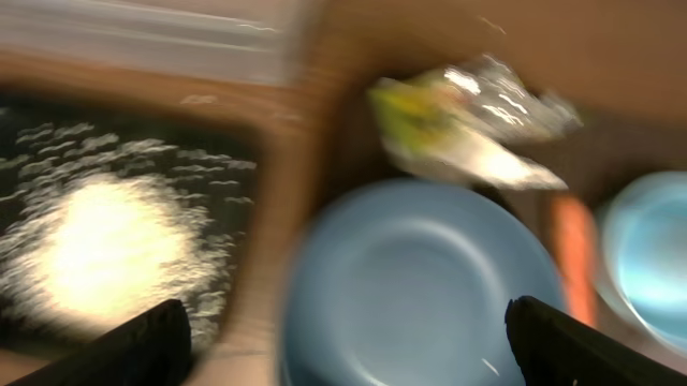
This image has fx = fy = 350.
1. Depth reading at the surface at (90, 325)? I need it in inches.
Approximately 10.9 inches.
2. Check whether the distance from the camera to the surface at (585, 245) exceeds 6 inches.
Yes.
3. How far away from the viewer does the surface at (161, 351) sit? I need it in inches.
Approximately 3.3 inches.
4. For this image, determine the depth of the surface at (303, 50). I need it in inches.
Approximately 12.9 inches.
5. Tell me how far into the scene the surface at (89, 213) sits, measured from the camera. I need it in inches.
Approximately 11.5 inches.
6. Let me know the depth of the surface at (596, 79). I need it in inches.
Approximately 12.9 inches.
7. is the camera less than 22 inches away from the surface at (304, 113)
Yes.
